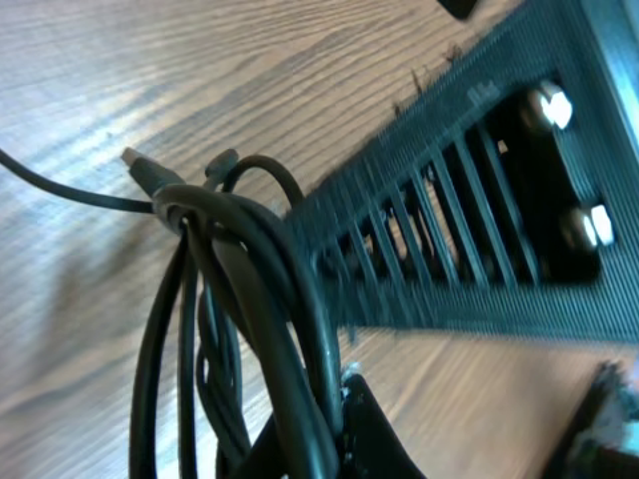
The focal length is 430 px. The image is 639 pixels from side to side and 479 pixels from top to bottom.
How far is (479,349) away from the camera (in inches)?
16.39

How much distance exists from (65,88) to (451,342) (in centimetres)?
35.3

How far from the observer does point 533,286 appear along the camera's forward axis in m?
0.074

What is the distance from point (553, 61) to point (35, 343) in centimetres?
25.5

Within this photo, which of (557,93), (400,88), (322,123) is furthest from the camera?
(400,88)

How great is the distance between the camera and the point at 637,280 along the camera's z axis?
6.6 centimetres

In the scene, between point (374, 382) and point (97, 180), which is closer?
point (97, 180)

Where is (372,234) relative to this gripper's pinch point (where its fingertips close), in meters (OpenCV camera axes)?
(0.007, -0.035, -0.012)

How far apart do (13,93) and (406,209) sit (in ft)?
0.790

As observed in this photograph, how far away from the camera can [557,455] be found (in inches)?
18.36

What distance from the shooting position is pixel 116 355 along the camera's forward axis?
24.5 centimetres

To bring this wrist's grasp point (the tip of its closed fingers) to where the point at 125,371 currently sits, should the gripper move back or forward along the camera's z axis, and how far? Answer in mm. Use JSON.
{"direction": "forward", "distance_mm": 152}

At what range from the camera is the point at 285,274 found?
0.084 meters

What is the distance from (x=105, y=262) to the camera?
0.809 feet

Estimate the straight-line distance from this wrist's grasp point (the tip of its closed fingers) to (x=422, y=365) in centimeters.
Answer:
30.1

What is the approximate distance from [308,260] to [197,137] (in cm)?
22.1

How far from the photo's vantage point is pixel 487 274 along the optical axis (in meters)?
0.079

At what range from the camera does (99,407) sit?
0.238 m

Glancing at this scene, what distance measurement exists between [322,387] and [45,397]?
8.40 inches

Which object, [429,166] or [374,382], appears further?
[374,382]

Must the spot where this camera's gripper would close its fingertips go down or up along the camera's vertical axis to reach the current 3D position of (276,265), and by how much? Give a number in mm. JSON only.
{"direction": "up", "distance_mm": 29}

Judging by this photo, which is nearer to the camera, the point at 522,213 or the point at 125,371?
the point at 522,213

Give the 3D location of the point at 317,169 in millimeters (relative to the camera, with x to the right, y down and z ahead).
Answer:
(-1, -53, 331)

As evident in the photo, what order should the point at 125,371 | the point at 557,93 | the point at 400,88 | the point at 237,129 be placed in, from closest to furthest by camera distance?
the point at 557,93, the point at 125,371, the point at 237,129, the point at 400,88

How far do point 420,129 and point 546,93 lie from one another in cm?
2.1

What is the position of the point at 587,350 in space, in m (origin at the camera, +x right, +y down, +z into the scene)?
(0.340, 0.141, 0.531)

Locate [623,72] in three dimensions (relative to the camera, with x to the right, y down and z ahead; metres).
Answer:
(0.046, -0.025, 0.063)
